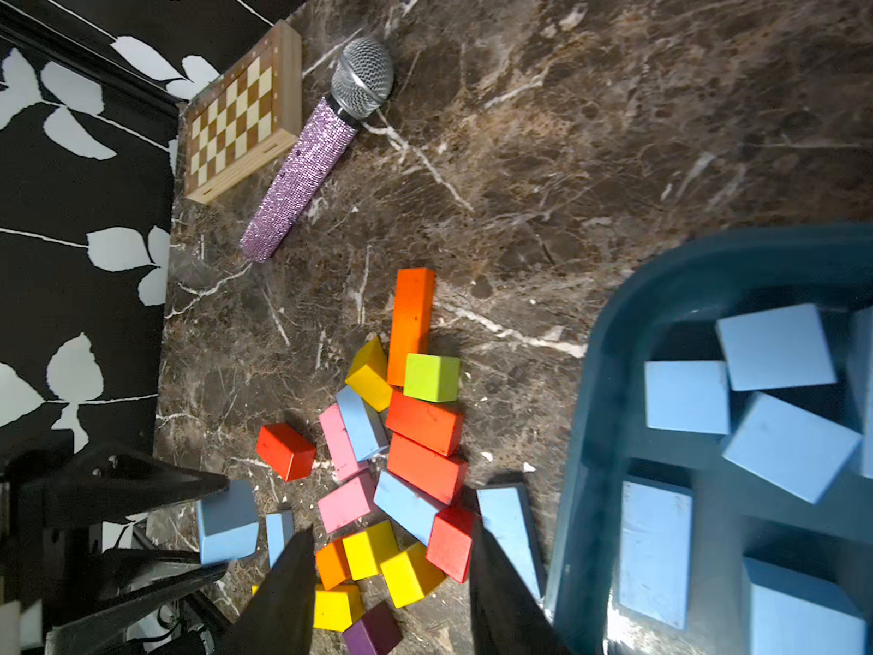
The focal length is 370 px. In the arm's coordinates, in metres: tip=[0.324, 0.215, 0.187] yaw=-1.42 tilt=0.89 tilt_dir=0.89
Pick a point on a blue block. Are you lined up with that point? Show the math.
Blue block: pixel (775, 344)
Spot straight below the gripper: (569, 460)
Gap right in the picture ≈ 0.092 m
Gap up in the picture ≈ 0.057 m
Picture right, in the arm's axes = (cos(yaw), sin(yaw)) = (cos(-1.42), sin(-1.42)) = (0.150, -0.989)
Picture up, in the arm's axes = (-sin(yaw), cos(yaw)) = (0.989, 0.150)
Move = gap right × picture right + gap up × picture up = 0.092 × (0.150, -0.989) + 0.057 × (0.989, 0.150) = (0.070, -0.082) m
Target = tip + move = (0.324, 0.215) + (0.070, -0.082) = (0.394, 0.133) m
Length of the move = √(0.070² + (-0.082)²) = 0.108 m
Lined up (within 0.02 m)? 0.108 ≥ 0.02, so no
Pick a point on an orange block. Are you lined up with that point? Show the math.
Orange block: pixel (436, 474)
Spot straight below the gripper: (569, 460)
Gap right in the picture ≈ -0.085 m
Gap up in the picture ≈ -0.016 m
Picture right, in the arm's axes = (cos(yaw), sin(yaw)) = (cos(-1.42), sin(-1.42)) = (0.150, -0.989)
Picture up, in the arm's axes = (-sin(yaw), cos(yaw)) = (0.989, 0.150)
Move = gap right × picture right + gap up × picture up = -0.085 × (0.150, -0.989) + (-0.016) × (0.989, 0.150) = (-0.029, 0.082) m
Target = tip + move = (0.324, 0.215) + (-0.029, 0.082) = (0.295, 0.297) m
Length of the move = √((-0.029)² + 0.082²) = 0.087 m
Lined up (within 0.02 m)? 0.087 ≥ 0.02, so no
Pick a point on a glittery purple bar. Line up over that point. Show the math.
Glittery purple bar: pixel (327, 135)
Spot straight below the gripper: (569, 460)
Gap right in the picture ≈ -0.178 m
Gap up in the picture ≈ 0.259 m
Picture right, in the arm's axes = (cos(yaw), sin(yaw)) = (cos(-1.42), sin(-1.42)) = (0.150, -0.989)
Picture up, in the arm's axes = (-sin(yaw), cos(yaw)) = (0.989, 0.150)
Move = gap right × picture right + gap up × picture up = -0.178 × (0.150, -0.989) + 0.259 × (0.989, 0.150) = (0.229, 0.215) m
Target = tip + move = (0.324, 0.215) + (0.229, 0.215) = (0.553, 0.430) m
Length of the move = √(0.229² + 0.215²) = 0.314 m
Lined up to begin with (within 0.02 m)? 0.314 ≥ 0.02, so no
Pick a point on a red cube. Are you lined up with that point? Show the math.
Red cube: pixel (283, 448)
Spot straight below the gripper: (569, 460)
Gap right in the picture ≈ -0.250 m
Gap up in the picture ≈ -0.013 m (measured parallel to the ground, though from here the point appears above the landing spot)
Picture right, in the arm's axes = (cos(yaw), sin(yaw)) = (cos(-1.42), sin(-1.42)) = (0.150, -0.989)
Picture up, in the arm's axes = (-sin(yaw), cos(yaw)) = (0.989, 0.150)
Move = gap right × picture right + gap up × picture up = -0.250 × (0.150, -0.989) + (-0.013) × (0.989, 0.150) = (-0.050, 0.245) m
Target = tip + move = (0.324, 0.215) + (-0.050, 0.245) = (0.274, 0.460) m
Length of the move = √((-0.050)² + 0.245²) = 0.250 m
Lined up (within 0.02 m)? 0.250 ≥ 0.02, so no
